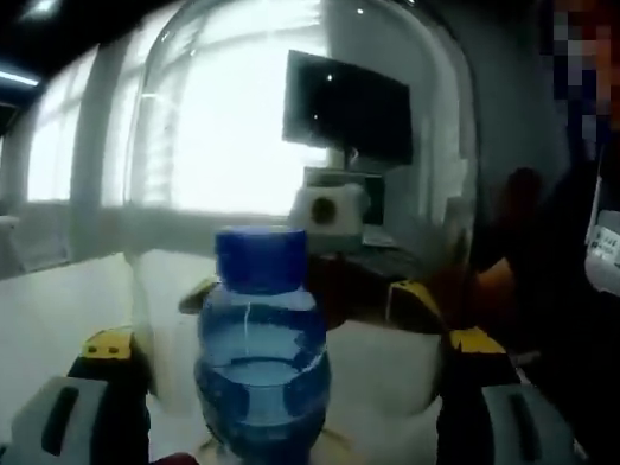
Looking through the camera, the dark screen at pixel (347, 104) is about 87.5 cm away.
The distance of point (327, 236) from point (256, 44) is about 155.9 cm.
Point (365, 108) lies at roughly 90.7 cm from the camera.
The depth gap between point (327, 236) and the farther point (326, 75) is 58.9 cm.
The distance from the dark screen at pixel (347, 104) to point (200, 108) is 95.1 cm.
